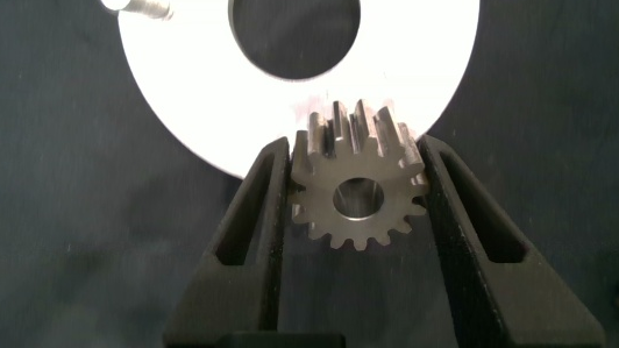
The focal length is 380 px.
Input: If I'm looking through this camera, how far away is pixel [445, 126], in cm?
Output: 15.4 centimeters
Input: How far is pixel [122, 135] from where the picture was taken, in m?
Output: 0.169 meters
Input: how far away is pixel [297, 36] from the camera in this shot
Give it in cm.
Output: 14.9 centimeters
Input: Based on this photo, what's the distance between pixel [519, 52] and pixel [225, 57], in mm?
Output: 116 millimeters
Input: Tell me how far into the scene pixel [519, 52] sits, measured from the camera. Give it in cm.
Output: 14.4 centimeters
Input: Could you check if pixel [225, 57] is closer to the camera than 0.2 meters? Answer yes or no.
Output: yes
